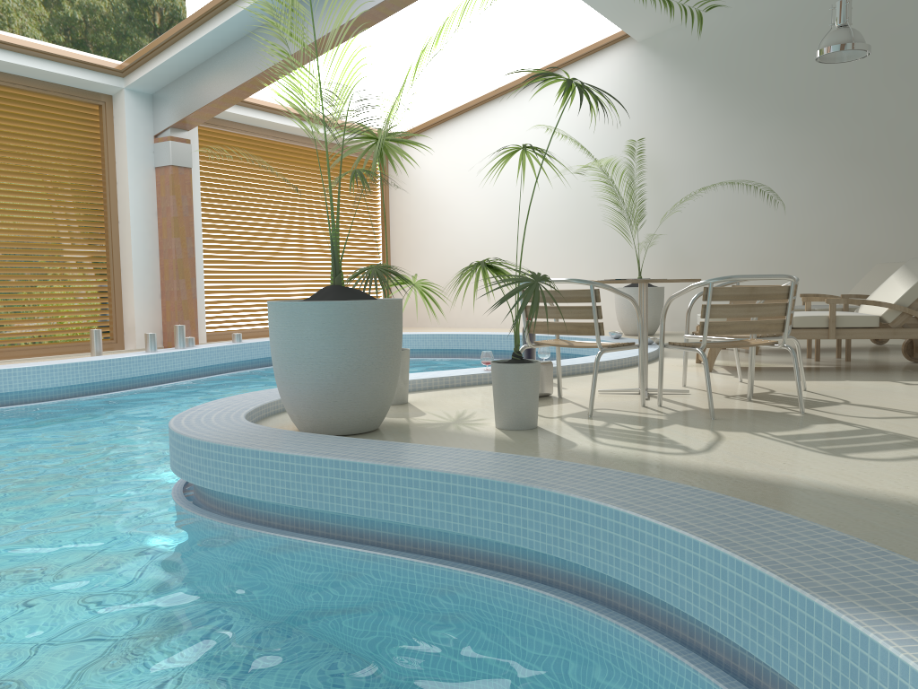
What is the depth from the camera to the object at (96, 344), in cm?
821.6
